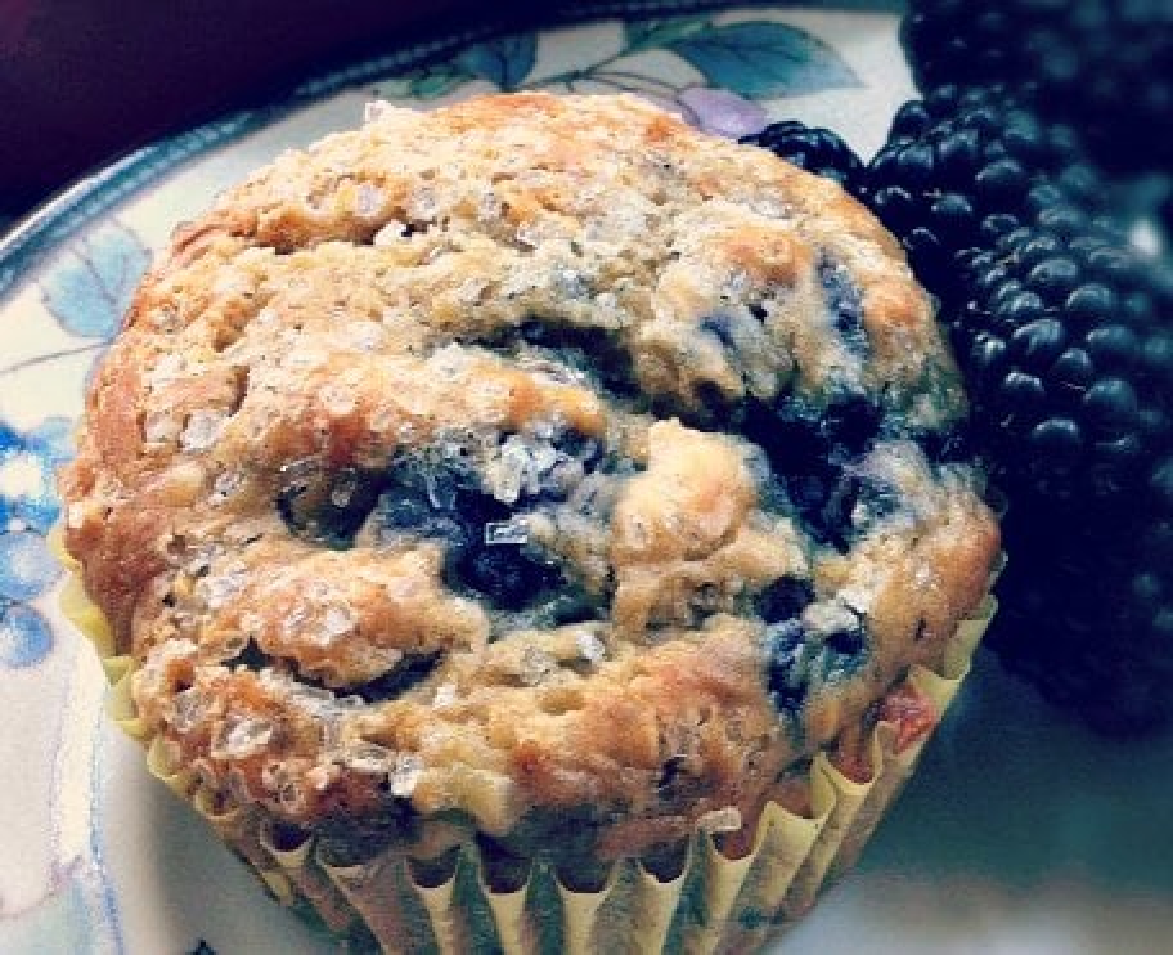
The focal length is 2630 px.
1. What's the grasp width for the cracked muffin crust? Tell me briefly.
Close to 70 mm.
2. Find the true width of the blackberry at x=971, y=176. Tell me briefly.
Just about 19 mm.
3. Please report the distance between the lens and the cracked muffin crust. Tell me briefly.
Looks like 204 mm.
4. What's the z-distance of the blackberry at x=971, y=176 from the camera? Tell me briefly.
228 mm, roughly.
